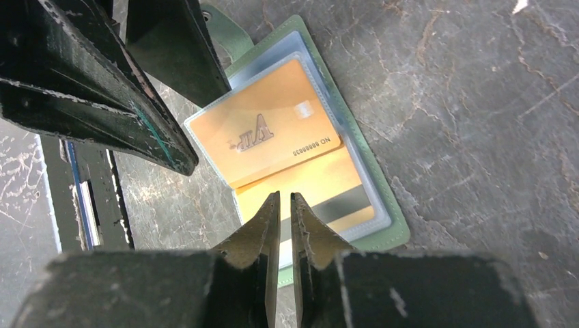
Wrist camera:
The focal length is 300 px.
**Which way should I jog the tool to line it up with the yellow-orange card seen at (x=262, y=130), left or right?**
Left

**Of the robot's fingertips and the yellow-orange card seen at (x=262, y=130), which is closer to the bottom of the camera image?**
The robot's fingertips

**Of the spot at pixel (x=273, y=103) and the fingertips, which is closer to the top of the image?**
The spot at pixel (x=273, y=103)

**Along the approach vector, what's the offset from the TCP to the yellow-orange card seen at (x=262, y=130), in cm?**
4.7 centimetres

